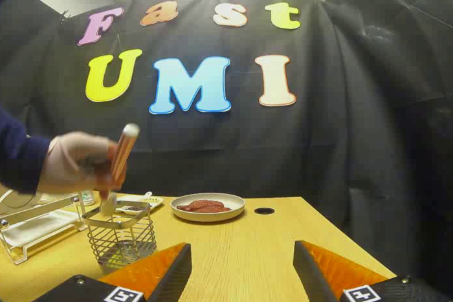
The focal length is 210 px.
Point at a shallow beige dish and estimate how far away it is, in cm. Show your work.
Pixel: (232, 201)
Endpoints: (171, 207), (244, 207)
Apparent size = 244 - 171 = 73 px
Real size ≈ 20.0 cm
Depth = focal length * real size / apparent size = 210 * 20.0 / 73 = 57.5 cm
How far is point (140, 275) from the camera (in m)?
0.093
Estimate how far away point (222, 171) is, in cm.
85.6
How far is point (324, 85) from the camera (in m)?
0.885
